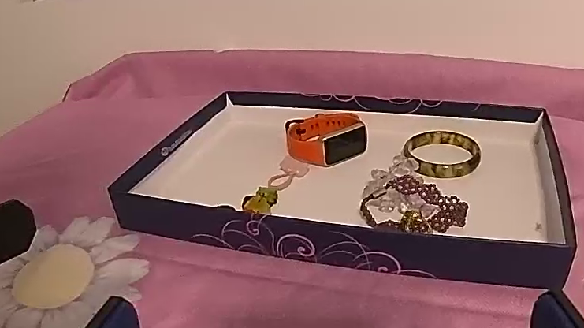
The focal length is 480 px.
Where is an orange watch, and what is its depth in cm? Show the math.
Location: (328, 139)
Edges: (286, 144), (366, 135)
Span in pixels = √((366 - 286)² + (144 - 135)²) = 81 px
Physical span ≈ 6.5 cm
Distance from the camera = focal length × physical span / span in pixels = 480 × 6.5 / 81 = 38.5 cm
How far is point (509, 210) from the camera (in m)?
0.313
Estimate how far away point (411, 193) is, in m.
0.312
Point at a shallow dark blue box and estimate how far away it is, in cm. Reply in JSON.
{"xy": [330, 247], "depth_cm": 27.2}
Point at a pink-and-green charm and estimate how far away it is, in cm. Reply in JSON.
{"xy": [271, 192], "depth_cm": 33.8}
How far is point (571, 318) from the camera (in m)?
0.090
